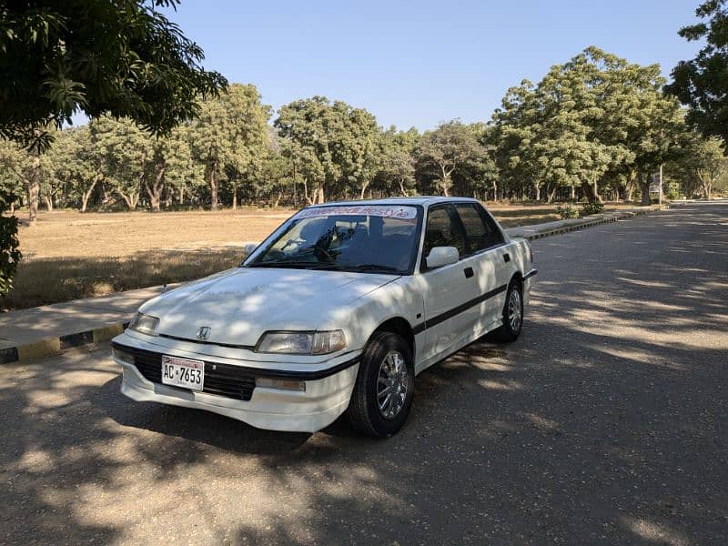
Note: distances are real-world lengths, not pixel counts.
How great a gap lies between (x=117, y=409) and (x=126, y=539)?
189 cm

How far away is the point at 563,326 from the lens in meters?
6.87

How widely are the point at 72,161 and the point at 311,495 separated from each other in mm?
73099

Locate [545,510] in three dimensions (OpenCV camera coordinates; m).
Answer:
(0.92, 1.20, 2.91)

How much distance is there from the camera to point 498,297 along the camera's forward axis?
18.3ft

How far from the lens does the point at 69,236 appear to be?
25562 millimetres

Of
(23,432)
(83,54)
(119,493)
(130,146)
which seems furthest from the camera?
(130,146)

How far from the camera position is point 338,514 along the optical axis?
2.89 metres

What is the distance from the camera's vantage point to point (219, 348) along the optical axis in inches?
132

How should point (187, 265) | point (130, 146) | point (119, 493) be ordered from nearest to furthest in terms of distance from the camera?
point (119, 493)
point (187, 265)
point (130, 146)

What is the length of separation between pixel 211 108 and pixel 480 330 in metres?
57.1

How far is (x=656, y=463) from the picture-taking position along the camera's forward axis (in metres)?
3.38

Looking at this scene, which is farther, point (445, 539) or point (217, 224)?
point (217, 224)

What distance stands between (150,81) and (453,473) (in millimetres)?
5631

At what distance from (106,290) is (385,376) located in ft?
25.5

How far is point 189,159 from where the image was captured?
5922cm

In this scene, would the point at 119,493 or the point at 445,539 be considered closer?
the point at 445,539

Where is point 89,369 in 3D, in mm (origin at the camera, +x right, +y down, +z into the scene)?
(-2700, 954, 5629)

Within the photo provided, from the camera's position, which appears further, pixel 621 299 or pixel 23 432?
pixel 621 299

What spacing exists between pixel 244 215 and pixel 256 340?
168 feet

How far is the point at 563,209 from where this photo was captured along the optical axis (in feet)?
110

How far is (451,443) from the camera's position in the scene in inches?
145

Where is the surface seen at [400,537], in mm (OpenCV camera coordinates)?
(173, 1239, 2682)
